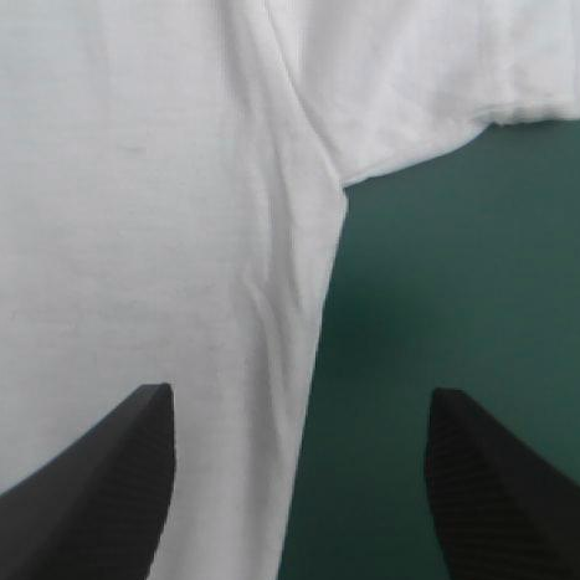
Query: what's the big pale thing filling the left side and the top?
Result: It looks like a white T-shirt laid out flat.
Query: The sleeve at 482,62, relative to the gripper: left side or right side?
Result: Should be right.
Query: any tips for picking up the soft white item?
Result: Pinch a fold of the fabric gently between the fingers and lift slowly so it doesn't slip or bunch up.
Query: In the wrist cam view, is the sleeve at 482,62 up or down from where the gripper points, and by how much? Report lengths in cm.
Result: Nudge it 6.6 cm up.
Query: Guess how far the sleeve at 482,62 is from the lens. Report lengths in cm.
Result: Around 17.4 cm.
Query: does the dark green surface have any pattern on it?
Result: No, it looks plain with no visible pattern.
